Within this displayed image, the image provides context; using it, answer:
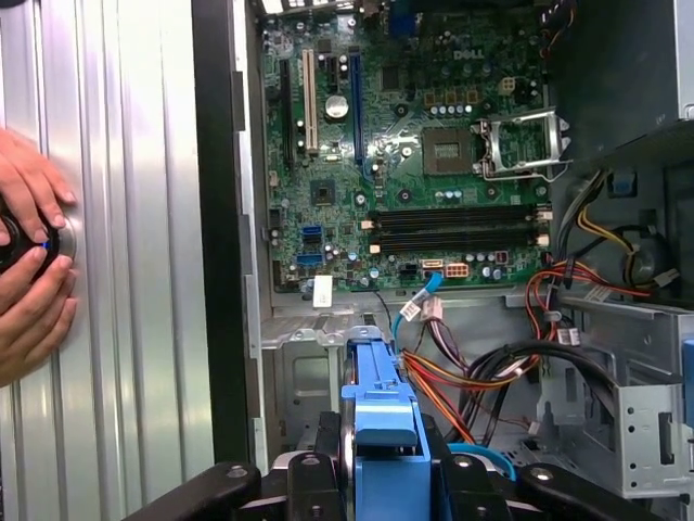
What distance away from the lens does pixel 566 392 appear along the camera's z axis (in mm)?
335

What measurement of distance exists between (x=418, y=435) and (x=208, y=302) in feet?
0.458

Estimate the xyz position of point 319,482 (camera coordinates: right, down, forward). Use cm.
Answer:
(-0.6, 5.1, 10.0)

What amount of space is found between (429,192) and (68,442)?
416mm

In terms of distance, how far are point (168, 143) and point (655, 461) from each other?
439 mm

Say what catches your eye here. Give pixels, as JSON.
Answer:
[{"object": "cables", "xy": [467, 375]}]

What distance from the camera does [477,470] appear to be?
0.107 metres

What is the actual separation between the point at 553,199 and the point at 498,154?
6.9cm

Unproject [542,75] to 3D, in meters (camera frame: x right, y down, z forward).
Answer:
(0.172, -0.167, 0.373)

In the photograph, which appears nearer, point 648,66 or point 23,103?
point 648,66

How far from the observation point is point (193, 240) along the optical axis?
0.406 m

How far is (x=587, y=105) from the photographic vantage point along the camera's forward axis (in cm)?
32.2

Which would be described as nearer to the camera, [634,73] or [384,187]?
[634,73]

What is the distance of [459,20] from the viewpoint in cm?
37.4

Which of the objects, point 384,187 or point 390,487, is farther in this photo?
point 384,187

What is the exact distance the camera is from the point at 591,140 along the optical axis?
1.044ft

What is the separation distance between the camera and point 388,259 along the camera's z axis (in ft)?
1.229

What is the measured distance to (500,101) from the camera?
1.229ft
